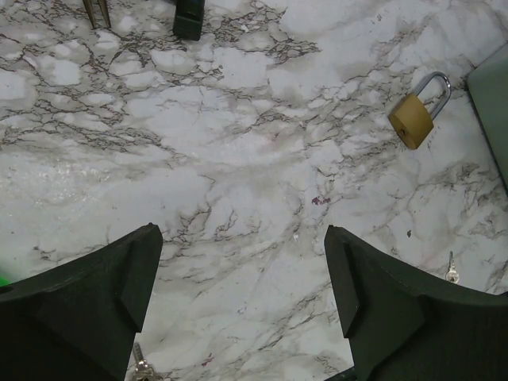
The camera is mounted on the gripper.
Sweeping your gaze up the frame from its lower edge, which would you notice first, the key seen at (x=454, y=275) or the brass padlock seen at (x=409, y=118)? Return JSON. -> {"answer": "the key"}
As a diptych made by cutting this image in two, which panel omits the key seen at (x=454, y=275), left or right? Return JSON. -> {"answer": "left"}
Which side edge of the image is the brass padlock seen at (x=409, y=118) close to, right or left? Return JSON. -> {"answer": "right"}
If you pan a magnifier upward starting at the photo's bottom edge, which of the key seen at (x=454, y=275) or the brass padlock seen at (x=409, y=118) does it pass over first? Return JSON. -> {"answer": "the key"}
